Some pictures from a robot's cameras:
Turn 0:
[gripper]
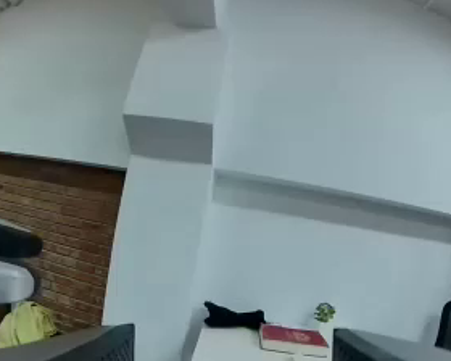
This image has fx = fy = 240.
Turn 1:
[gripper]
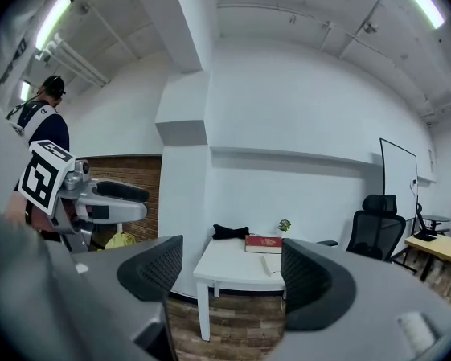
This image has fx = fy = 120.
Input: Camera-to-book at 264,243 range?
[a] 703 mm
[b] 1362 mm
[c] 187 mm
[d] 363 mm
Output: a
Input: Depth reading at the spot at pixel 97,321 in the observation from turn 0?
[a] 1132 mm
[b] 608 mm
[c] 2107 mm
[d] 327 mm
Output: a
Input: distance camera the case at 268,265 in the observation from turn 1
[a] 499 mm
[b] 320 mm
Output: a
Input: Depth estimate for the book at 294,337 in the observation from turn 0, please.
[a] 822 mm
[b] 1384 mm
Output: a
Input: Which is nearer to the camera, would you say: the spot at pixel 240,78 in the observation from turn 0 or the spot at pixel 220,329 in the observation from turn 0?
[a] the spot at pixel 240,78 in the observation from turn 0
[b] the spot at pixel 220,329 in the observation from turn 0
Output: b
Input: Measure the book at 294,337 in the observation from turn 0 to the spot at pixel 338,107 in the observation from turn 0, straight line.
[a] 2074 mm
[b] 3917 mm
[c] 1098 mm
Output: c
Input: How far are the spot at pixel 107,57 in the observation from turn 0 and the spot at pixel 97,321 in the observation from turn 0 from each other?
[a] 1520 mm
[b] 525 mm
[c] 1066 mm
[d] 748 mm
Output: a
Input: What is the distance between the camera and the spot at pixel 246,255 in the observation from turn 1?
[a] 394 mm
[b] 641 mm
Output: b
